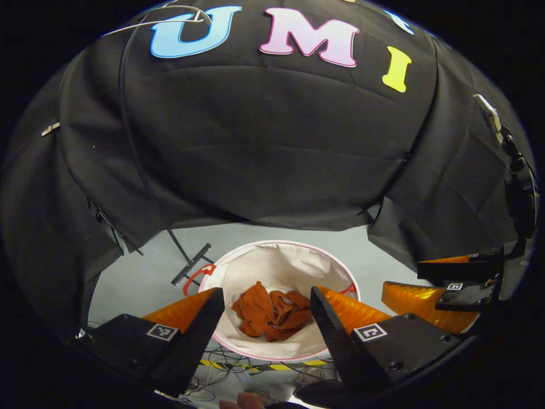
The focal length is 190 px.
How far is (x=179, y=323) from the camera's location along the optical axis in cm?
6.4

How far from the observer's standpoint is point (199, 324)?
0.235 ft

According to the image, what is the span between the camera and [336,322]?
0.073 meters

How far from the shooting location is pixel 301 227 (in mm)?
490

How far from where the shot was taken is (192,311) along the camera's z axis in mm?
80

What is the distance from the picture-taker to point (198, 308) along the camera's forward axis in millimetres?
85
